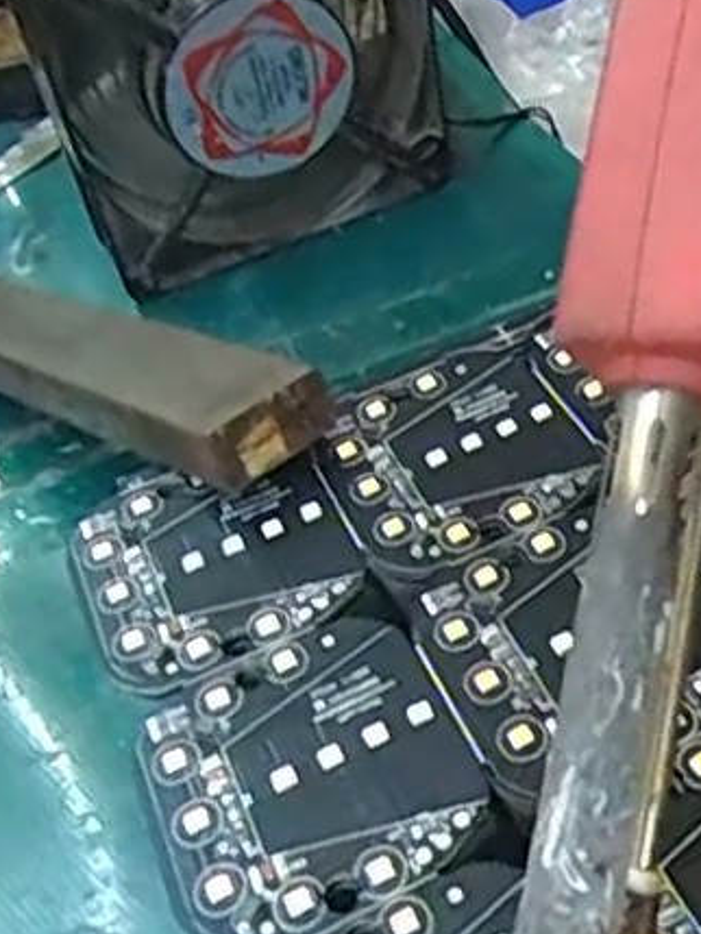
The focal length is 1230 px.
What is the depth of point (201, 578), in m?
0.245
